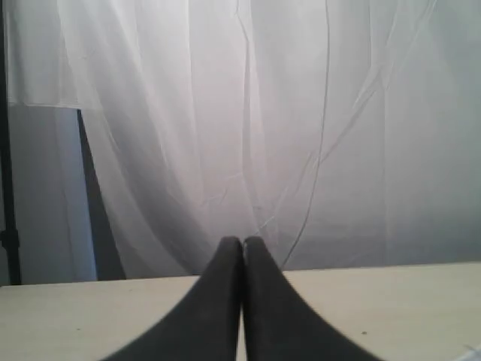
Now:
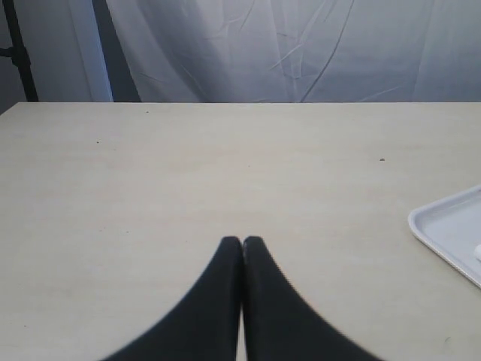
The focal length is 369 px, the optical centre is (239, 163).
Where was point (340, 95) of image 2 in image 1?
[318, 260]
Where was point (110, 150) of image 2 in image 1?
[87, 338]
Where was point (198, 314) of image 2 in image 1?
on the gripper
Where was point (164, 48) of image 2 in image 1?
[149, 223]
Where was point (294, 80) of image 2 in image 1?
[273, 247]
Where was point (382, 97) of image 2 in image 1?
[357, 260]
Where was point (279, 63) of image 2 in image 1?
[257, 232]
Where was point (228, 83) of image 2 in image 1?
[210, 253]
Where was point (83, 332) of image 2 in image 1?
out of view
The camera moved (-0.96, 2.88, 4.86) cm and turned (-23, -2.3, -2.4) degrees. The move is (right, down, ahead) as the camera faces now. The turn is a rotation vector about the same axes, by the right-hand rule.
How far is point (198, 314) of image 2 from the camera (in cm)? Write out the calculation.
Same point in image 1: it moves with the camera, so can't triangulate
Estimated depth ≈ 7.3 cm
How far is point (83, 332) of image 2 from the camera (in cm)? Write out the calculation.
Same point in image 1: out of view, so can't triangulate
Estimated depth ≈ 29.2 cm
